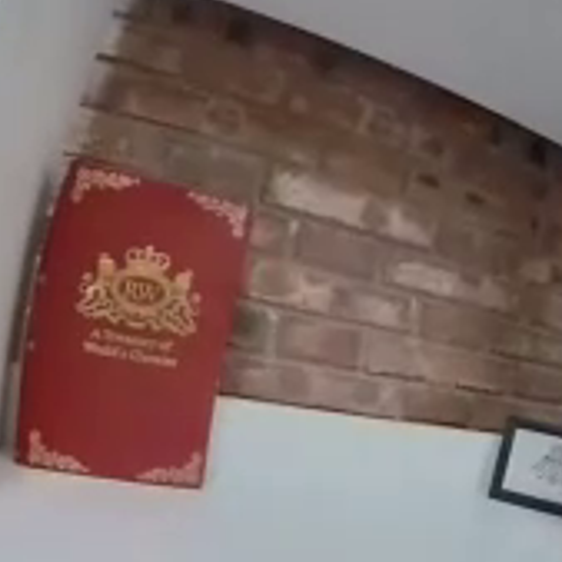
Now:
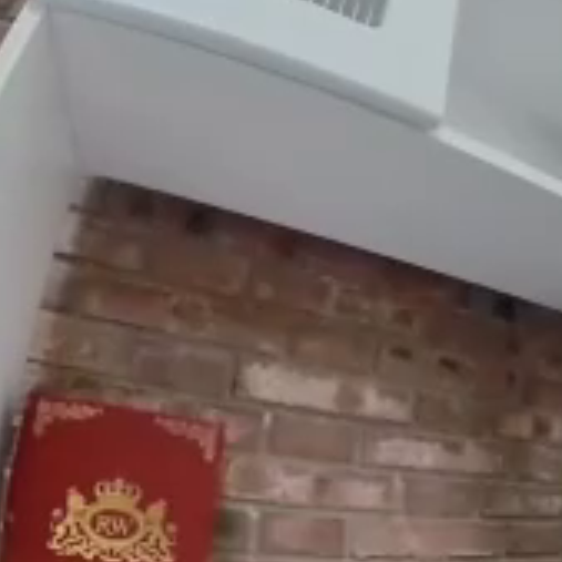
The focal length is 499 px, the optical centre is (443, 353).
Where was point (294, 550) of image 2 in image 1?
[309, 356]
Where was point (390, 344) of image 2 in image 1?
[418, 170]
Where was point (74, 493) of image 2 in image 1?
[106, 258]
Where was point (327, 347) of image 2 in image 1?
[357, 165]
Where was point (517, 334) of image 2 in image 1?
[544, 180]
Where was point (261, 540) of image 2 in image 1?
[278, 342]
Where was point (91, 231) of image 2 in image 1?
[134, 34]
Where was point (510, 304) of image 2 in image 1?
[541, 147]
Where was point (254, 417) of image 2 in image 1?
[281, 223]
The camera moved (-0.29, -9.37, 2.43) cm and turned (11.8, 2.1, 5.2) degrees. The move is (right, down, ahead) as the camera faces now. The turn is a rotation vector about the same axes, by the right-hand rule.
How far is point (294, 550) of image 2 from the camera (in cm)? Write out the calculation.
In image 1: (309, 356)
Lens distortion: too large to triangulate
Depth by eye ~ 57.5 cm
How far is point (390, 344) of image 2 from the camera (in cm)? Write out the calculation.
In image 1: (418, 170)
Lens distortion: too large to triangulate
Depth by eye ~ 67.7 cm
